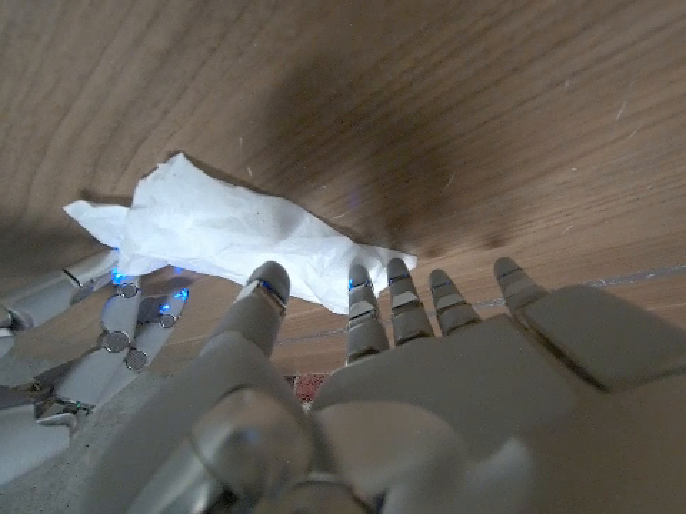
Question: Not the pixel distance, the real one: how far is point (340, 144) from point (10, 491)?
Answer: 88.9 cm

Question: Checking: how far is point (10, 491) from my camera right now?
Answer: 62.1 cm

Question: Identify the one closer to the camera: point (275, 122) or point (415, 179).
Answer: point (275, 122)

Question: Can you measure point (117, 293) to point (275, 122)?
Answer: 17.5 cm

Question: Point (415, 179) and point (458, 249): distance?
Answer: 7.6 cm

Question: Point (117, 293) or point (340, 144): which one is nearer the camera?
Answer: point (340, 144)

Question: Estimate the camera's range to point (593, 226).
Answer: 17.6 cm

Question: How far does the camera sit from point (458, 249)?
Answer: 20.8 cm

